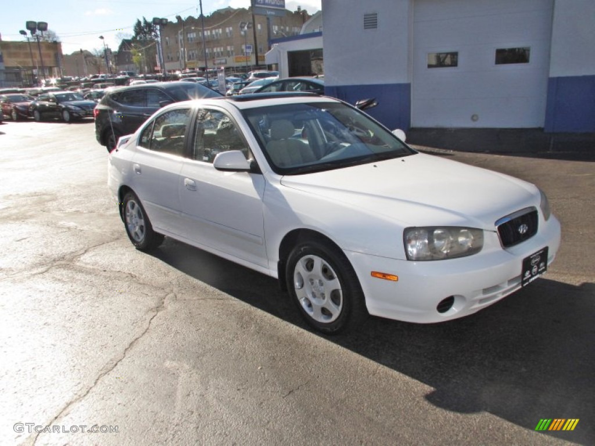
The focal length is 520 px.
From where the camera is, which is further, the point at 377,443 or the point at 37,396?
the point at 37,396

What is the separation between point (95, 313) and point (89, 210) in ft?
12.9

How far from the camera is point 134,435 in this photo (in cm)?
279

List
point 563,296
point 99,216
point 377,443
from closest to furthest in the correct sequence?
1. point 377,443
2. point 563,296
3. point 99,216

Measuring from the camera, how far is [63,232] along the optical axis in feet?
22.1

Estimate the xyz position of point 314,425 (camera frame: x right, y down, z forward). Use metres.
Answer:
(0.09, 1.08, 2.77)

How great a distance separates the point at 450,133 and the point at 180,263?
841 centimetres

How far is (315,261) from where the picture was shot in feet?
11.8

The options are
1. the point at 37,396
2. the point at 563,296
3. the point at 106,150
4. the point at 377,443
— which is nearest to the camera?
the point at 377,443

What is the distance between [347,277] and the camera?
3.36 metres

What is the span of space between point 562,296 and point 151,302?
3.37 metres

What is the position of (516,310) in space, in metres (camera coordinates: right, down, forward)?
(1.63, 0.66, 3.86)

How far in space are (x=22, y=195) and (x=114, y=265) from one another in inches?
190

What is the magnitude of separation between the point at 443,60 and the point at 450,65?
8.2 inches

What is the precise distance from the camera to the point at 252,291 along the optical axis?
15.1 feet

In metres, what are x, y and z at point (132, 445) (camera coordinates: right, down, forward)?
(-0.87, 1.17, 2.72)

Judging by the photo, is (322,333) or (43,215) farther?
(43,215)

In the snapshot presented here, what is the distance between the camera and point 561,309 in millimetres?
3830

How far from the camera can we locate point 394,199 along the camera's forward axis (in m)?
3.33

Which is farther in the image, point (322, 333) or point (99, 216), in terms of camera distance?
point (99, 216)

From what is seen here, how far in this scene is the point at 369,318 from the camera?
3.91m

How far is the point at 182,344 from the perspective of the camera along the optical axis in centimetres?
372

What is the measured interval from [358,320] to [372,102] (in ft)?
27.8
